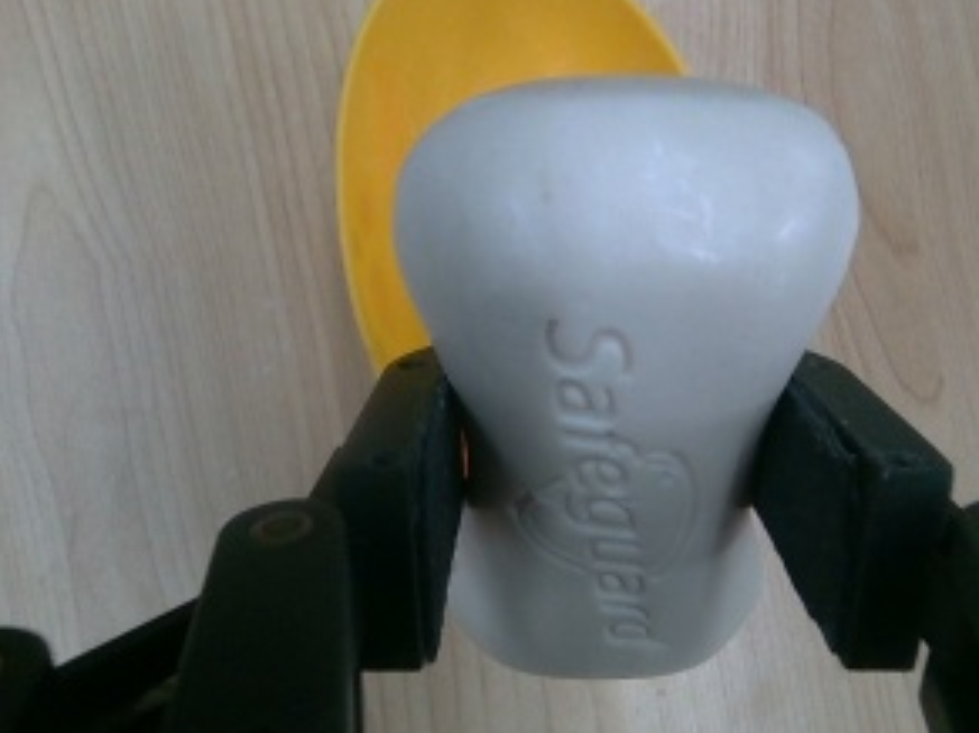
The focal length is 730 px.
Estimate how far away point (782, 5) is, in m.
0.20
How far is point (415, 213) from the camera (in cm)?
7.7
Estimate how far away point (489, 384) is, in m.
0.08
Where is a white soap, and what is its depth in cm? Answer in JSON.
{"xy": [627, 206], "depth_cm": 7.0}
